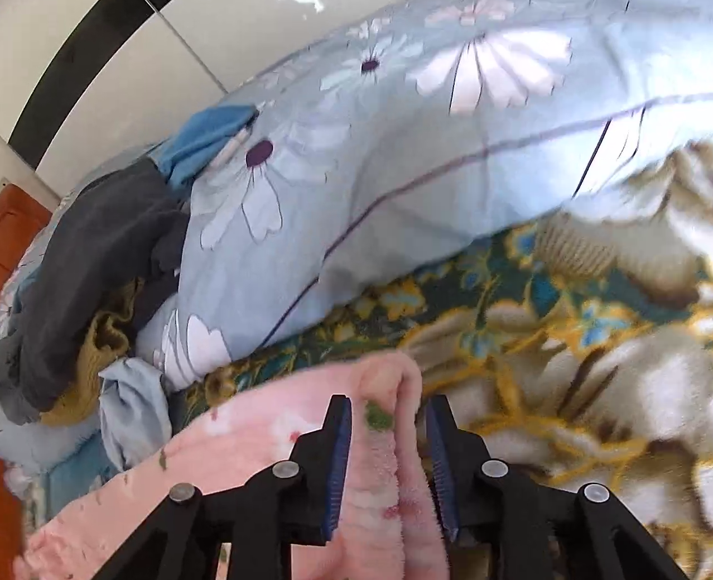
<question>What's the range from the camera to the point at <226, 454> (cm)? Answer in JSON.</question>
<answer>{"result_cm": 16.1}</answer>
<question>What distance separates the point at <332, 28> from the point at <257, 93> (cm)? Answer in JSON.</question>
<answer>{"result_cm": 74.2}</answer>
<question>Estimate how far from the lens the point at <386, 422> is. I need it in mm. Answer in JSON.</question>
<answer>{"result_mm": 128}</answer>
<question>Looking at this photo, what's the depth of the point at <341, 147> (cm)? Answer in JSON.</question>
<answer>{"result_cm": 22.0}</answer>
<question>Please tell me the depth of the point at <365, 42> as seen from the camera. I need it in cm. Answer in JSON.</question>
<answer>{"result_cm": 50.9}</answer>
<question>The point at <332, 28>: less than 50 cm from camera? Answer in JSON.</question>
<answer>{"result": false}</answer>
